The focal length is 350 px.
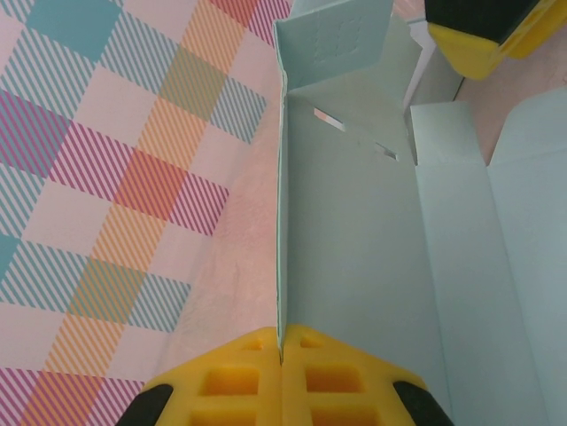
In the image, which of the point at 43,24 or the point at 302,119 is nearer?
the point at 302,119

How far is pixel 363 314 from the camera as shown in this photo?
135 millimetres

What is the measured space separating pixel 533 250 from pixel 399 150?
3.30 inches

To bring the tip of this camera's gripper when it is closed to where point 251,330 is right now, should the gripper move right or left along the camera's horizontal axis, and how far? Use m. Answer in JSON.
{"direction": "left", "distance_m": 0.033}

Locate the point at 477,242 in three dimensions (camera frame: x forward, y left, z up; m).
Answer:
(0.182, -0.105, -0.015)

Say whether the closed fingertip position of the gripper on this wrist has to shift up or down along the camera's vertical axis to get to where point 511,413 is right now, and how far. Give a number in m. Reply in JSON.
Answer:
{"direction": "down", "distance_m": 0.051}

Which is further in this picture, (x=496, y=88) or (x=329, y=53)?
(x=496, y=88)

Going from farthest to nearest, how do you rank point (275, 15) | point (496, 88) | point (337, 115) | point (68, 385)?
point (275, 15)
point (68, 385)
point (496, 88)
point (337, 115)

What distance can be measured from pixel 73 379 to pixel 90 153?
0.340 m

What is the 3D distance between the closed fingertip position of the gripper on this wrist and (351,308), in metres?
0.047

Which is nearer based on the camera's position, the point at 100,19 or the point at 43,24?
the point at 43,24

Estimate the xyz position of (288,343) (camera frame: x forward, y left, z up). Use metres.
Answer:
(0.079, -0.002, -0.029)

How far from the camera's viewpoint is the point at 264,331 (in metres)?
0.086

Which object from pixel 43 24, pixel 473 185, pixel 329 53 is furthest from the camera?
pixel 43 24

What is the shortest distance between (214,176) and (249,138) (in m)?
0.091

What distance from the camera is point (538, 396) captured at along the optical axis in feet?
0.492

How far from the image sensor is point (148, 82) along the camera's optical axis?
0.523 m

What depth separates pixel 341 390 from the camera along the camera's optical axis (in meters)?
0.072

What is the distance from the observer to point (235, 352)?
75 mm

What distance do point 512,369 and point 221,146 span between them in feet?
1.688

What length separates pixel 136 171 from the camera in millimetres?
531

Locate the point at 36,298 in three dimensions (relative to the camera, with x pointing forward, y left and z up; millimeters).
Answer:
(486, 341, -119)

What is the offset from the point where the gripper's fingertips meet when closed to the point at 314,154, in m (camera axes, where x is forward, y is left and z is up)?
(0.057, -0.015, 0.061)

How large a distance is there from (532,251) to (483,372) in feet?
0.213

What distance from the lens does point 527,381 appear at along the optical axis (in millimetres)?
153

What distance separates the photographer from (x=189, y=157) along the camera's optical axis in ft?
1.861

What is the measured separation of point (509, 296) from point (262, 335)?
145 millimetres
